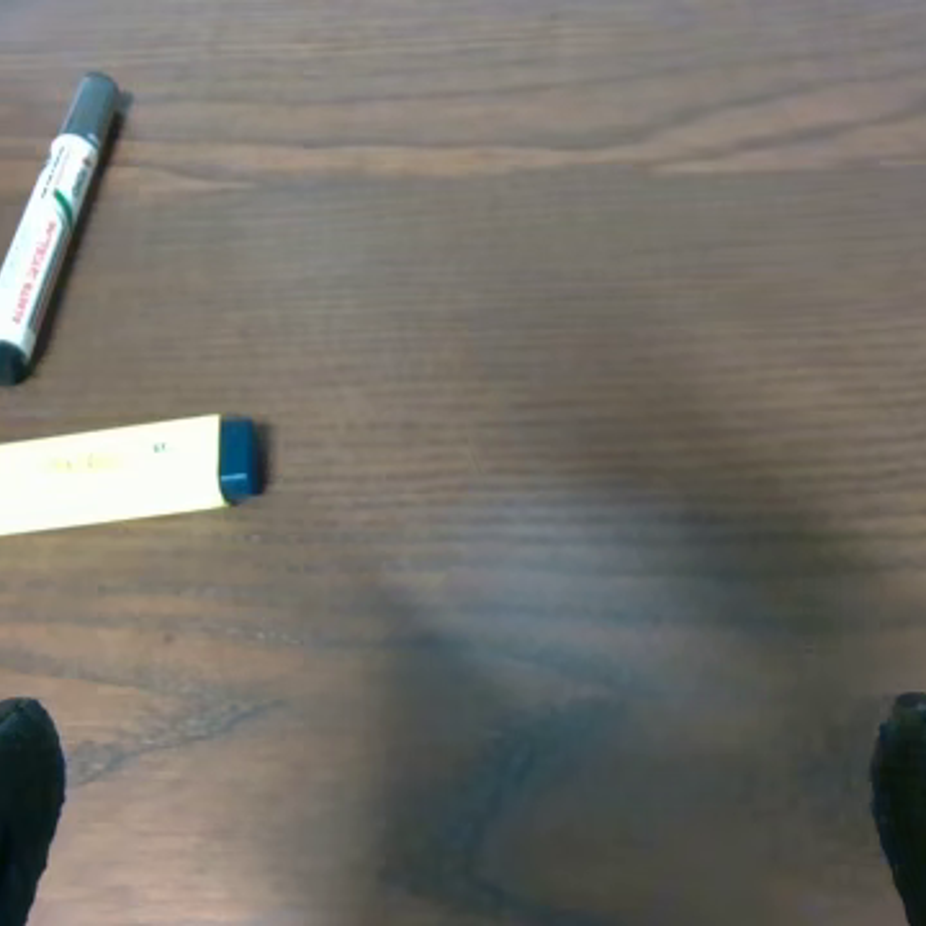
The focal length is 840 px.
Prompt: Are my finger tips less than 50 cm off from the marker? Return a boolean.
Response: True

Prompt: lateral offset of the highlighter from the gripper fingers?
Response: Left 11.0 cm.

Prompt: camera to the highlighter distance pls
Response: 21.4 cm.

